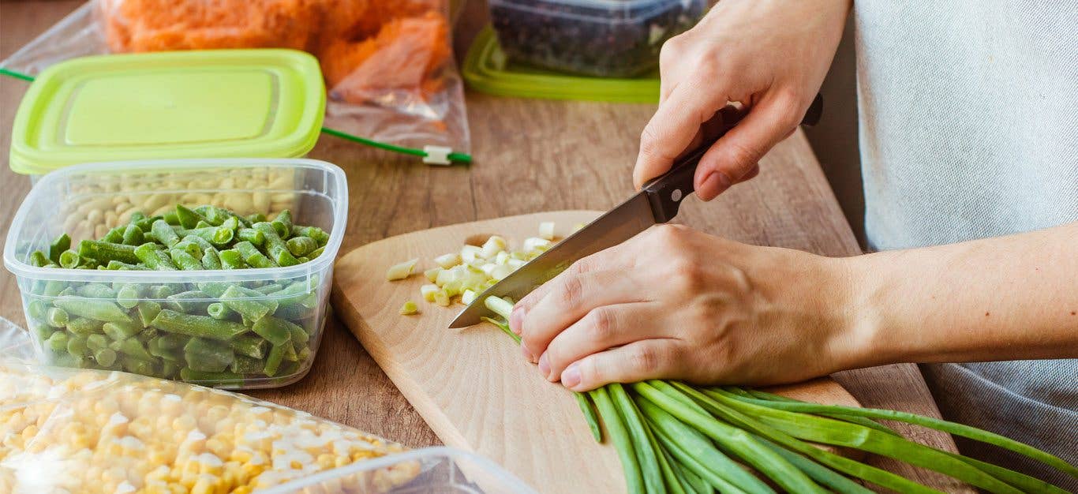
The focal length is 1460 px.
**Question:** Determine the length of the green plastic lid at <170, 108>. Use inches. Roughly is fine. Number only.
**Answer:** 6

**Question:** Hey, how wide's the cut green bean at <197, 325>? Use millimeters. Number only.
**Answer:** 8

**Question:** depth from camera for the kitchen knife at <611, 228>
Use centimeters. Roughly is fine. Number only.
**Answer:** 66

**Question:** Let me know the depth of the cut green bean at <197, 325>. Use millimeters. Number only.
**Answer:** 603

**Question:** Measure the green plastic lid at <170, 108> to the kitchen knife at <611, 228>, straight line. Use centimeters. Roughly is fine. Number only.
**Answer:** 26

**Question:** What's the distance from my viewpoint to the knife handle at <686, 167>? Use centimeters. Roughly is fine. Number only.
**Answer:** 67

